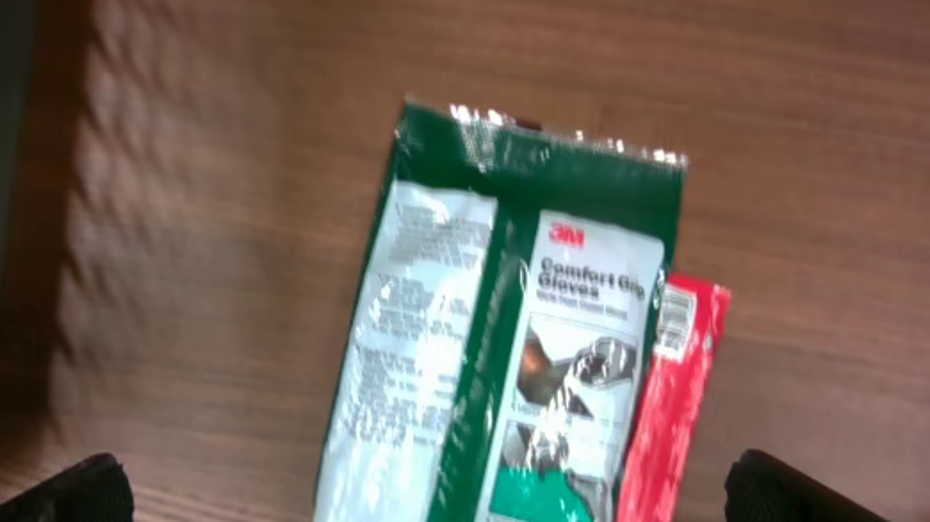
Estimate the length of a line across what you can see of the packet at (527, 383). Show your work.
Actual span: about 12.7 cm
Endpoints: (348, 345), (633, 406)
Apparent span = sqrt((633 - 348)^2 + (406 - 345)^2) = 291 px
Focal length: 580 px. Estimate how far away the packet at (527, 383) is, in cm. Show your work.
Distance = focal length * actual span / apparent span = 580 * 12.7 / 291 = 25.3 cm
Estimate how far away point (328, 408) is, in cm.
26.5
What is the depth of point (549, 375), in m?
0.250
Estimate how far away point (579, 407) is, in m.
0.247
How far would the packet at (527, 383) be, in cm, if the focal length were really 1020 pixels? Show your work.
Distance = focal length * actual span / apparent span = 1020 * 12.7 / 291 = 44.5 cm
